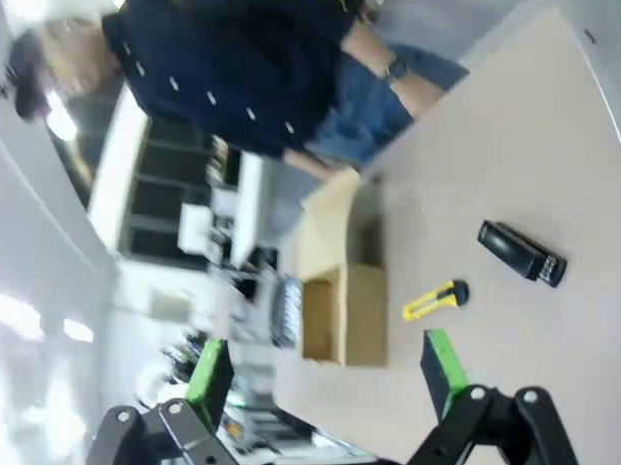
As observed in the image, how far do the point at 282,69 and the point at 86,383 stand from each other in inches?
211.89

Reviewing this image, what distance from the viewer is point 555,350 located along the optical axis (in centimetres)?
31.3

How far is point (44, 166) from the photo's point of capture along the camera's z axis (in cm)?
252.1

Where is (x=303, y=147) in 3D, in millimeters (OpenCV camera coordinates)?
(-18, -220, 929)

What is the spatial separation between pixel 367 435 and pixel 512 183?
52.4 centimetres

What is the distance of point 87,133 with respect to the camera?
18.137 feet

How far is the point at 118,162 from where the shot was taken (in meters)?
6.07

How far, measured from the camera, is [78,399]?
3.80 meters

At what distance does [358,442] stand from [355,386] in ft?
0.39

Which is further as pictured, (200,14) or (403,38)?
(403,38)

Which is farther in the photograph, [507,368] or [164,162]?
[164,162]

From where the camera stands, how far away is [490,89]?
0.46 m

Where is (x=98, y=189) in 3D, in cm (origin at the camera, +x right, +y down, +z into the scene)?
(-385.5, -80.2, 583.4)

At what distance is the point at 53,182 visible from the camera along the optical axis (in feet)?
9.02

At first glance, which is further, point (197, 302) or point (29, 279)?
point (197, 302)

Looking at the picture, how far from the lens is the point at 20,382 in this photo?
2.17 meters

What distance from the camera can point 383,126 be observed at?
0.81 m

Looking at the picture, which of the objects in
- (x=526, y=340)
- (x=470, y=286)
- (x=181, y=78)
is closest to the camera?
(x=526, y=340)

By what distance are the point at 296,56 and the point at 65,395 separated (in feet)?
14.82

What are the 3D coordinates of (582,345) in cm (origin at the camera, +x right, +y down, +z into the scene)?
(27.5, 11.3, 28.3)

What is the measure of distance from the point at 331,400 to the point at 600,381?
64.5cm

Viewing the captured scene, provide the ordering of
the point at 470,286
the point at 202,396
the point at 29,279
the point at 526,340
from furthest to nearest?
the point at 29,279 → the point at 470,286 → the point at 526,340 → the point at 202,396

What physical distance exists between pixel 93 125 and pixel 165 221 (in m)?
2.28
